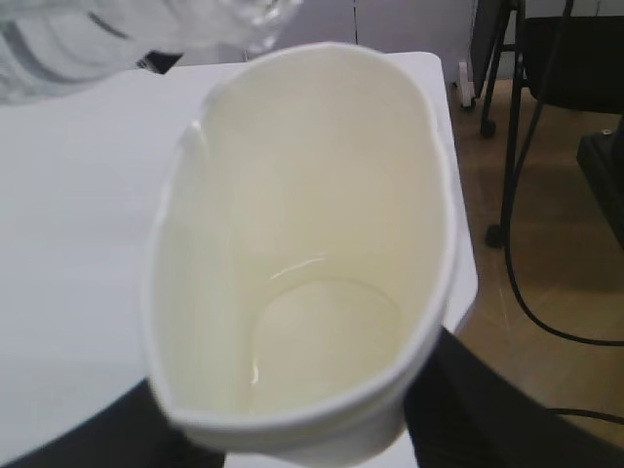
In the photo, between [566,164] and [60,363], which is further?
[566,164]

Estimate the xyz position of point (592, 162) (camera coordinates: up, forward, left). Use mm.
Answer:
(44, 383, -221)

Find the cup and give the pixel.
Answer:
[313, 234]

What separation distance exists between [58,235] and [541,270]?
4.390ft

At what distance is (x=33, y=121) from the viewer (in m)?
0.609

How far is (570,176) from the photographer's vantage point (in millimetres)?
1700

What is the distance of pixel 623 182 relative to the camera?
13.53 inches

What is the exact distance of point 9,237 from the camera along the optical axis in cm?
43.4

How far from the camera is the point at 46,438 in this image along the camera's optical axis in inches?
11.19

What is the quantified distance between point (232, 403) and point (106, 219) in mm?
374

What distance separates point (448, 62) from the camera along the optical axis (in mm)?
2188

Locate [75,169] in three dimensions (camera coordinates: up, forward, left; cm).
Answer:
(5.2, 51.2, 25.0)

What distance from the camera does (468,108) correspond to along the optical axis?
7.007 feet

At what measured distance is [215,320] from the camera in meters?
0.110

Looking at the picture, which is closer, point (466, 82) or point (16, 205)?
point (16, 205)

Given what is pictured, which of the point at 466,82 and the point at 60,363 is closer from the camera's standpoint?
the point at 60,363

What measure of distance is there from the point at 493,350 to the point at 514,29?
109.9cm

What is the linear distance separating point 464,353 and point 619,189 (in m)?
0.315
